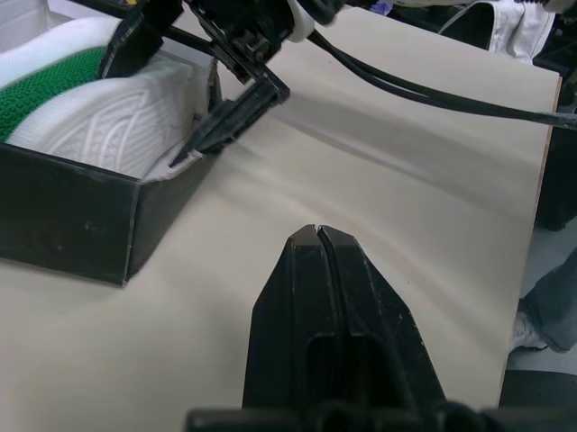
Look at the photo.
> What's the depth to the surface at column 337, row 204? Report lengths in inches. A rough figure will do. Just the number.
10
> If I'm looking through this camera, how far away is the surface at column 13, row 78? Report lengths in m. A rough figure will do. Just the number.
0.16
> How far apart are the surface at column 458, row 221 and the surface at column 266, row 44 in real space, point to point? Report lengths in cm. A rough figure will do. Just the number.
18
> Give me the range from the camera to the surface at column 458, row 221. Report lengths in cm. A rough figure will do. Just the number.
26
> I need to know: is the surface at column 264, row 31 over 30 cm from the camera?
no
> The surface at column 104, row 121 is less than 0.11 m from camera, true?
no
